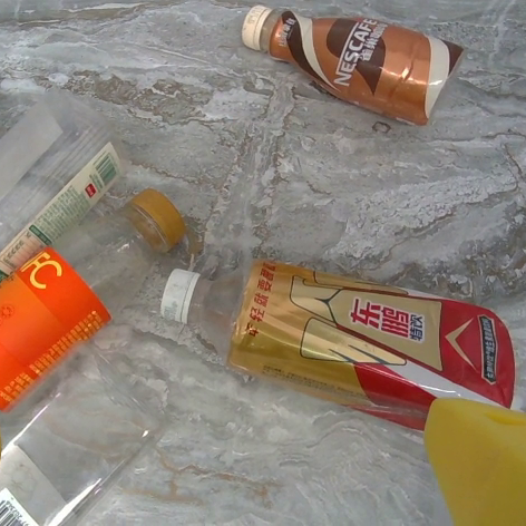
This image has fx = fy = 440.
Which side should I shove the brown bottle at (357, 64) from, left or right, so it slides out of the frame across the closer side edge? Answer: left
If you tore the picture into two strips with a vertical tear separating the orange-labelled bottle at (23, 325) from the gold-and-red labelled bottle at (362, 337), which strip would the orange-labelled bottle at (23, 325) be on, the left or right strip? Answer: left
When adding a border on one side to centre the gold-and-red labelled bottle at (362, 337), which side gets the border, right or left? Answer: right
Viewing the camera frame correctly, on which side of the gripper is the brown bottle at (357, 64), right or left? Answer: right
